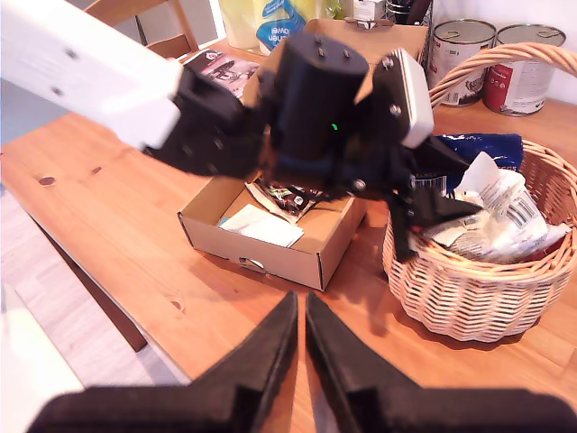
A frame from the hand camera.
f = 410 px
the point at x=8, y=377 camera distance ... 43.5 centimeters
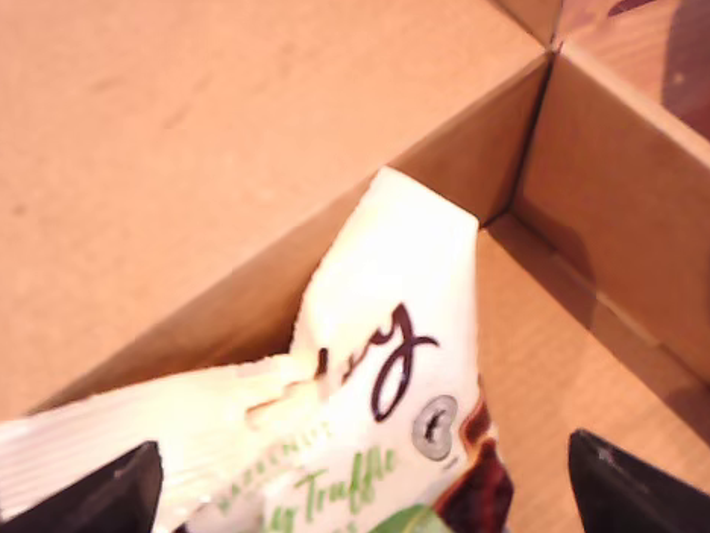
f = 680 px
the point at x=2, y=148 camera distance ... 14.5 centimeters
